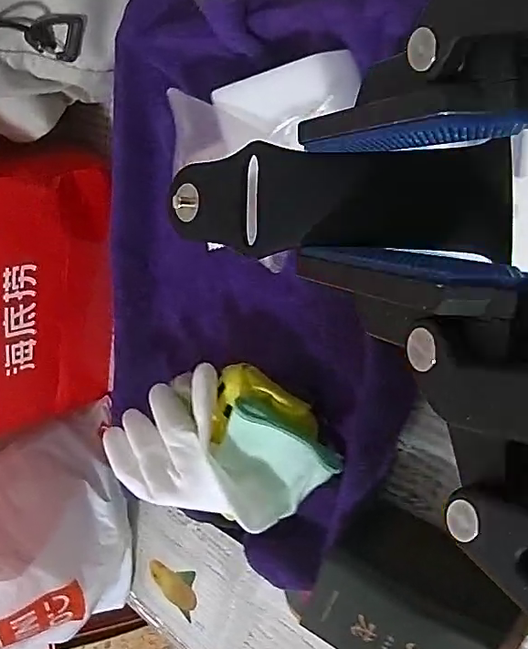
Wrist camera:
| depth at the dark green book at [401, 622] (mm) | 264 |
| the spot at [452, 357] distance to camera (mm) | 79 |
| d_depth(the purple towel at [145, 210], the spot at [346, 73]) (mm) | 147 |
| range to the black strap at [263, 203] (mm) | 118 |
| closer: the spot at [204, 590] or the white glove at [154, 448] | white glove at [154, 448] |
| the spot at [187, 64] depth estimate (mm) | 313 |
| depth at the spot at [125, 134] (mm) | 353 |
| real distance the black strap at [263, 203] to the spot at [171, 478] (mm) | 270 |
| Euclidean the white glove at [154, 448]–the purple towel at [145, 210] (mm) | 164 |
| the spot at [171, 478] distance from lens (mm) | 350 |
